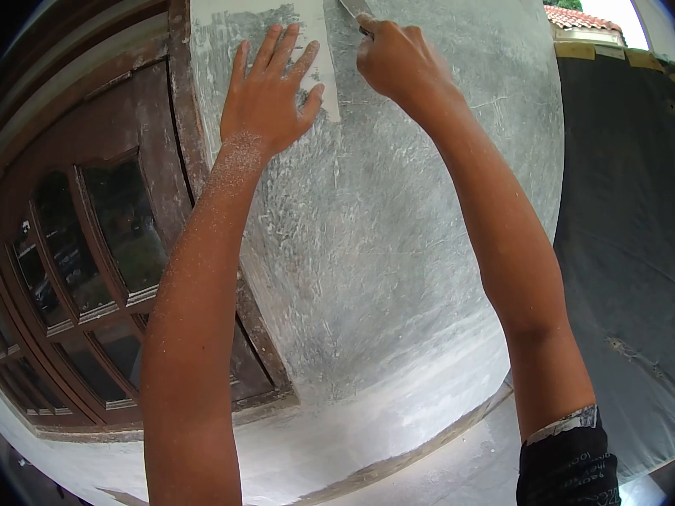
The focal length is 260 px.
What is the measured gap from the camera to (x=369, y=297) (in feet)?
1.40

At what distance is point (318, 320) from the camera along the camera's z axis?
1.333ft

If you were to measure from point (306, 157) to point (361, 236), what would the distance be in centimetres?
14.1

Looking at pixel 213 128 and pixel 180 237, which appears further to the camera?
pixel 213 128

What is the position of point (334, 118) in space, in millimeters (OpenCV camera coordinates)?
(-4, -170, 297)

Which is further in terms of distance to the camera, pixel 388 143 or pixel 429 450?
pixel 429 450

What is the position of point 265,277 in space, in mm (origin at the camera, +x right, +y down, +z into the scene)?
(-100, 33, 346)

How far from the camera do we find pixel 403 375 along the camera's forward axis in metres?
0.57

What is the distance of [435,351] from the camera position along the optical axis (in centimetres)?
57.9

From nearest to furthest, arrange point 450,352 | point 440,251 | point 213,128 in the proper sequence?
point 213,128 < point 440,251 < point 450,352

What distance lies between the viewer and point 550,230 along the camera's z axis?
2.017 ft

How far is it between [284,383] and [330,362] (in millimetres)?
117

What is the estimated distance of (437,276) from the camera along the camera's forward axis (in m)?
0.47

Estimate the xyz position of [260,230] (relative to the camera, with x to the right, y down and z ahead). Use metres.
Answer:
(-0.098, -0.029, 0.318)

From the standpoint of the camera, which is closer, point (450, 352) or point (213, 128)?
point (213, 128)

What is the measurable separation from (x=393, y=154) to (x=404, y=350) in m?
0.40

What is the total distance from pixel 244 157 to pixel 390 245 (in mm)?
263

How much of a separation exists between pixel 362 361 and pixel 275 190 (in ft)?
1.20

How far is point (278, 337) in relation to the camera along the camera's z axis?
390mm

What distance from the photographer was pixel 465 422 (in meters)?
1.09

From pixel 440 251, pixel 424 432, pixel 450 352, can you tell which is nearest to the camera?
pixel 440 251

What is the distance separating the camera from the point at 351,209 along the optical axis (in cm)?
35.5

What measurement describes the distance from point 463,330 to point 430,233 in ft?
1.10
